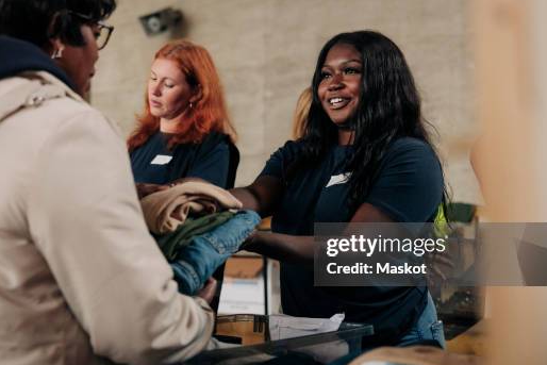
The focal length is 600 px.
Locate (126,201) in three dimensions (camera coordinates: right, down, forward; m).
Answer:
(-0.18, 0.02, 0.74)

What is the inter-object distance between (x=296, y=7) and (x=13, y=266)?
148 inches

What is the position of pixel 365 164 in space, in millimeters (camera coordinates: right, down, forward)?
(203, -40, 1334)

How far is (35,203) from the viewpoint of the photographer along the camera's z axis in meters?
0.72

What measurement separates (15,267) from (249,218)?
0.38 meters

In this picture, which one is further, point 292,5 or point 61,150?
point 292,5

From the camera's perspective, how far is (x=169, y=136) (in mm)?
1817

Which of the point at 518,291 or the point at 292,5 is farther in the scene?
the point at 292,5

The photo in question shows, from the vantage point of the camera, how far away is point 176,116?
184cm

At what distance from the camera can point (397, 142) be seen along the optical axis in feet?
4.44

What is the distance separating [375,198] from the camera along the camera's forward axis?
1272mm

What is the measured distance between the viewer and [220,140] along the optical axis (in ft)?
5.95

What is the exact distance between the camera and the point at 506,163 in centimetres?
52

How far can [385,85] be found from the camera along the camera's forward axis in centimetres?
141

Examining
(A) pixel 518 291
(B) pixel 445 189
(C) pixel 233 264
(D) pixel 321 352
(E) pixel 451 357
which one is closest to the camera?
(A) pixel 518 291

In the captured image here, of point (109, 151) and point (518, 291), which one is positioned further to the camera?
point (109, 151)

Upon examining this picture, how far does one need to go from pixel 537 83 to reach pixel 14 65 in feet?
2.11

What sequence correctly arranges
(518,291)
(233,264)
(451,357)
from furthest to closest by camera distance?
(233,264), (451,357), (518,291)

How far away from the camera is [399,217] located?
4.11 feet

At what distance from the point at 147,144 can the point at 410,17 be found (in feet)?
8.25

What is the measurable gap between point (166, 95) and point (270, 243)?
2.58ft

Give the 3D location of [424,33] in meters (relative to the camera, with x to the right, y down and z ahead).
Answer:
(0.95, -0.94, 3.81)

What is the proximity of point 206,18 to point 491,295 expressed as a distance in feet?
14.0
